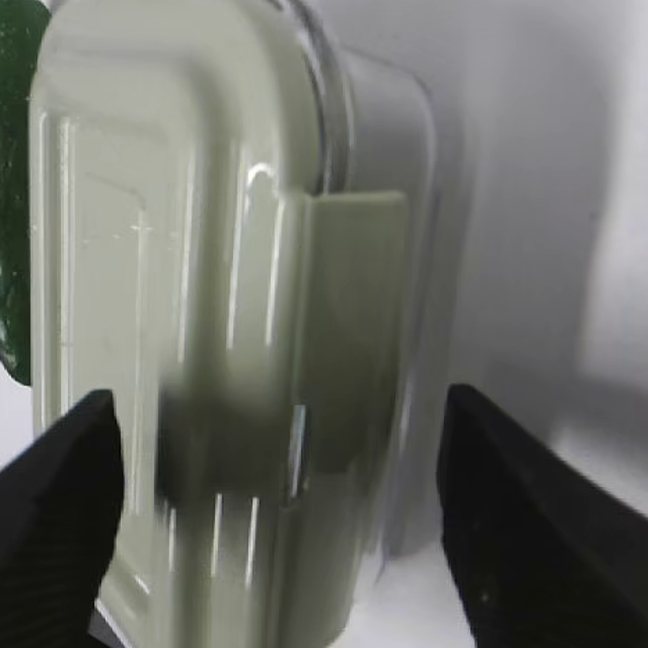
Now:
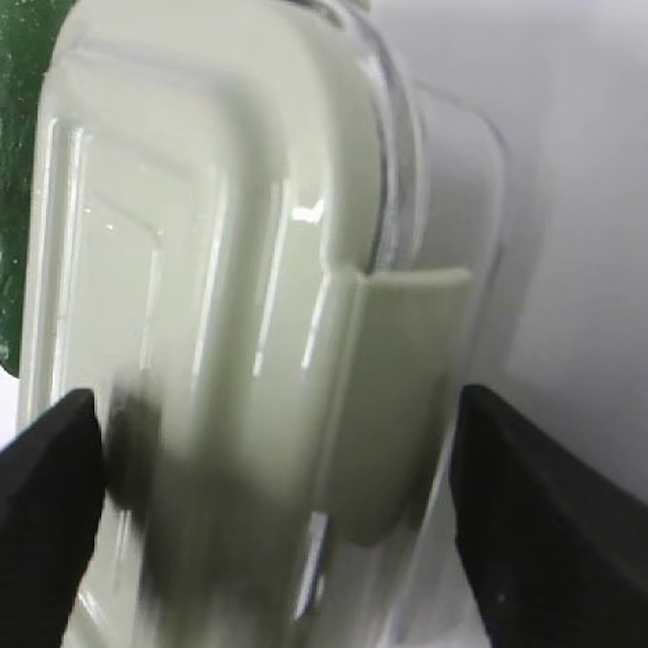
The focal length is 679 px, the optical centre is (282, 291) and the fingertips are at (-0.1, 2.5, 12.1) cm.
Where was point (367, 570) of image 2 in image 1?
[344, 487]
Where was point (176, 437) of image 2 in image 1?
[172, 375]
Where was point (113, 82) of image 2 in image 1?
[94, 70]
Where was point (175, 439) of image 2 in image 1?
[171, 377]
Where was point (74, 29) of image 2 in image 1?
[53, 37]
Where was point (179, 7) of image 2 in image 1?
[144, 1]
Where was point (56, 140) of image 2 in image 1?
[47, 133]
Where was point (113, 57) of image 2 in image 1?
[92, 50]
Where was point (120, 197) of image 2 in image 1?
[108, 168]
